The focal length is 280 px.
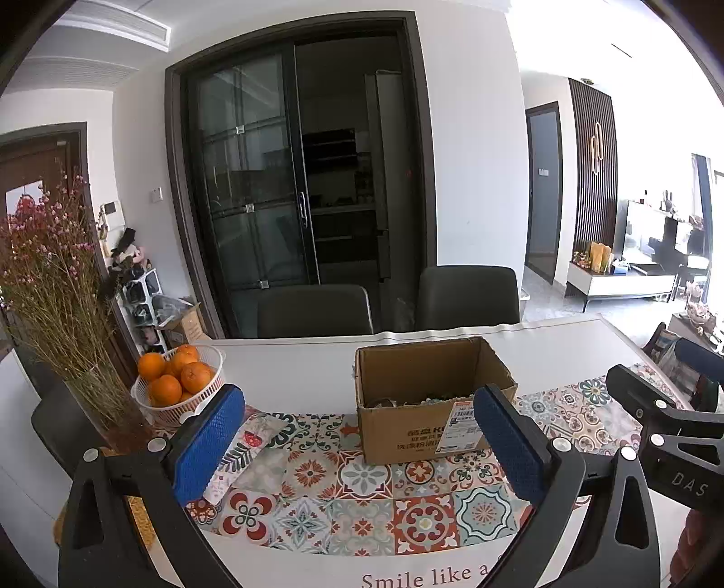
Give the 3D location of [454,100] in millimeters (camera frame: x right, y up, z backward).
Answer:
(515, 1121, -1135)

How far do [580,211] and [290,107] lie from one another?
2.74 metres

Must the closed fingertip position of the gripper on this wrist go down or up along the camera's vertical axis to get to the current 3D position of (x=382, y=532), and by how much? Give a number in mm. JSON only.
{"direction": "down", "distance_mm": 297}

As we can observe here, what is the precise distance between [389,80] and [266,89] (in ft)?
2.44

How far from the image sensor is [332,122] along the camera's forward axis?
291.5cm

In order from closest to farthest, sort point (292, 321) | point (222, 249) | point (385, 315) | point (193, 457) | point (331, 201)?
point (193, 457)
point (292, 321)
point (222, 249)
point (385, 315)
point (331, 201)

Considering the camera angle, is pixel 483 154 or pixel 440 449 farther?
pixel 483 154

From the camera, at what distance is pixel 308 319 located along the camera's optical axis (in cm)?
86.1

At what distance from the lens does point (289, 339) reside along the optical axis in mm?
823

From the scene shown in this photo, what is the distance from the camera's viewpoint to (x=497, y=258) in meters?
1.55

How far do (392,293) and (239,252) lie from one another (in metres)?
1.09

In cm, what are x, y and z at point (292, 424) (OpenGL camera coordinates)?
(-13.7, -24.0, -52.8)

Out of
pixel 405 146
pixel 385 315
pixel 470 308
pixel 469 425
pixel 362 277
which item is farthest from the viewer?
pixel 362 277

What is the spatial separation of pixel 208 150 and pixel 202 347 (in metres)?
1.40

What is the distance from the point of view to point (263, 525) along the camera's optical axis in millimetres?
321

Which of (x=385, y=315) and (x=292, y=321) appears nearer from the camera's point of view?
(x=292, y=321)

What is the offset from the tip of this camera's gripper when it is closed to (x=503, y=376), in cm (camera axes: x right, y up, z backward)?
(23.2, -7.6, -26.2)

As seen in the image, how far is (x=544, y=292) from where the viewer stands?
257.1cm

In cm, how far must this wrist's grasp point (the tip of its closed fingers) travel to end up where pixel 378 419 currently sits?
26.7

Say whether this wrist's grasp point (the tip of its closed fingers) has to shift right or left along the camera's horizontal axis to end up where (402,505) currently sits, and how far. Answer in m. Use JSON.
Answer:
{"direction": "right", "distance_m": 0.069}

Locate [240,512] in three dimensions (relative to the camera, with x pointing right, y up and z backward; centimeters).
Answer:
(-19.7, -34.2, -33.9)

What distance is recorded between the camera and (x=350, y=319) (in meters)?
0.85

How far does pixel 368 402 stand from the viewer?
21.44 inches

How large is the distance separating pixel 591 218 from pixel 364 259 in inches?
110.24

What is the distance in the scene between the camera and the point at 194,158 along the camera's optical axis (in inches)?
54.21

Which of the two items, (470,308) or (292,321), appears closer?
(292,321)

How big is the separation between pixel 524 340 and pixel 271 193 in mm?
1516
